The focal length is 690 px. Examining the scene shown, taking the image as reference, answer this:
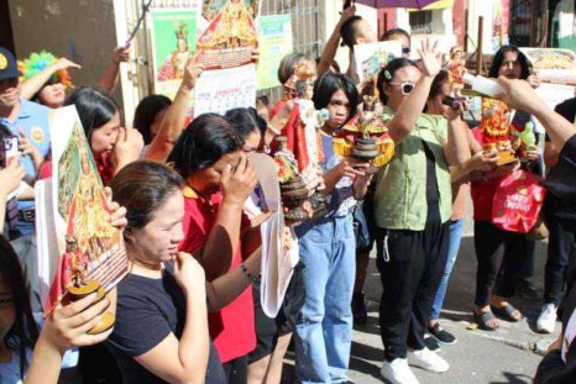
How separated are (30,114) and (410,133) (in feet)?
7.23

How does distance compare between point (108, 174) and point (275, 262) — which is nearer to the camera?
point (275, 262)

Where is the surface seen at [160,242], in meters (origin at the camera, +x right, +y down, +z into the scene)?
(-0.39, 0.16, 2.15)

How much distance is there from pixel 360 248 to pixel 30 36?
3.54 metres

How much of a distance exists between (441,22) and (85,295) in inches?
483

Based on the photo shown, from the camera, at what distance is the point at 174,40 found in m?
5.34

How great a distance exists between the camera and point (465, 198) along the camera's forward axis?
4.74 metres

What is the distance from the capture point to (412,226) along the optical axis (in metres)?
3.96

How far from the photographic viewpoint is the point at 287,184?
304cm

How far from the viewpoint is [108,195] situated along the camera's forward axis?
180 cm

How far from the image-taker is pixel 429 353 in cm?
440

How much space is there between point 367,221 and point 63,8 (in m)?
3.23

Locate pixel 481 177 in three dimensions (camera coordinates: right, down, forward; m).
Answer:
(1.36, -0.11, 4.81)

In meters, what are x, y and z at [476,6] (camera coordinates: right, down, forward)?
(3.53, -3.47, 12.96)

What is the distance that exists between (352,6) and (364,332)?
2.53 metres

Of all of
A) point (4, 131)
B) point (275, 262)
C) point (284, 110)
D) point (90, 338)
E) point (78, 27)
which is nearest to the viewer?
point (90, 338)

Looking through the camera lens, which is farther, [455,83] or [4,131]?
[455,83]

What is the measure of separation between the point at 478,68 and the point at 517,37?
60.0ft

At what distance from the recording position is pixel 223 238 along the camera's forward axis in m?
2.63

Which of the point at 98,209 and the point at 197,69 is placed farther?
the point at 197,69

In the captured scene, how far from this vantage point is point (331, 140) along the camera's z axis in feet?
12.5

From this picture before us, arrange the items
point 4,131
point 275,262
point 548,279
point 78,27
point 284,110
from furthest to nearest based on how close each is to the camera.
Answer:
point 78,27 → point 548,279 → point 284,110 → point 4,131 → point 275,262

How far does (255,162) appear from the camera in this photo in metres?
2.64
